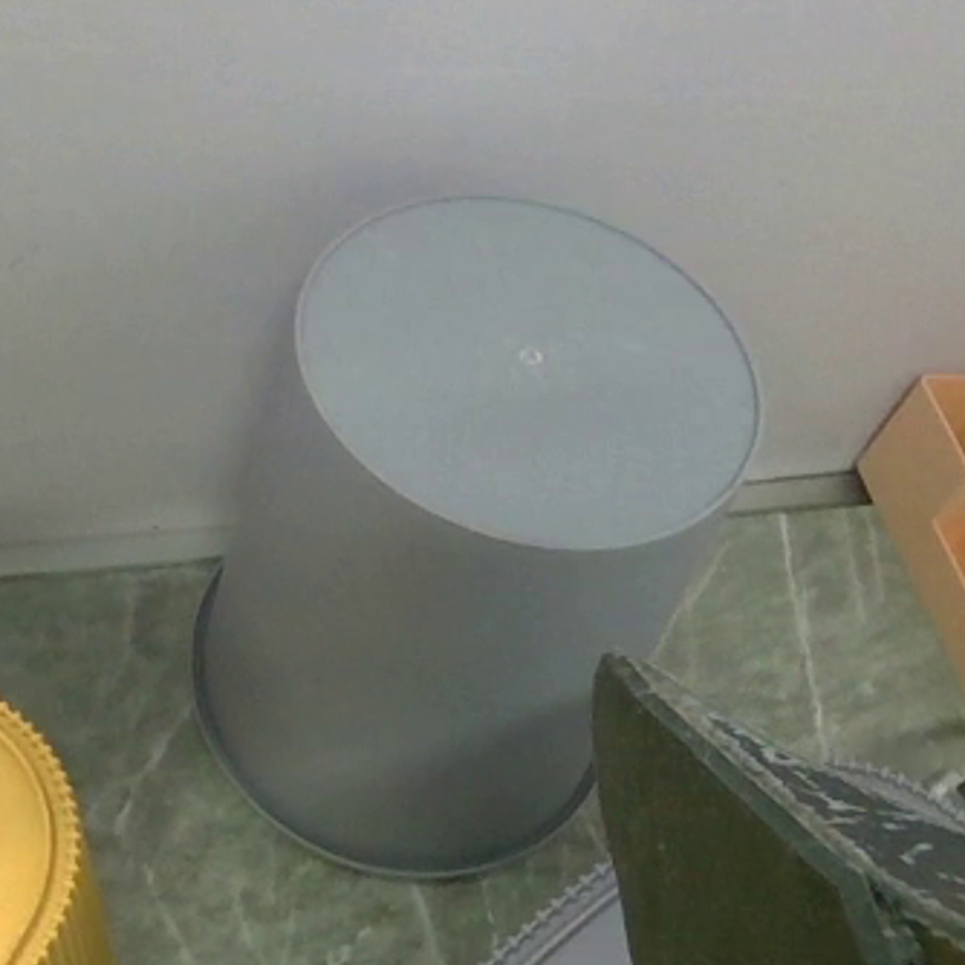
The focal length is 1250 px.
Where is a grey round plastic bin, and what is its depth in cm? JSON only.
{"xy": [504, 443], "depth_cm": 47.8}
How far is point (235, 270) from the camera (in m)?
0.603
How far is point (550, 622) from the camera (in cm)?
48.7
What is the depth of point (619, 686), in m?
0.137
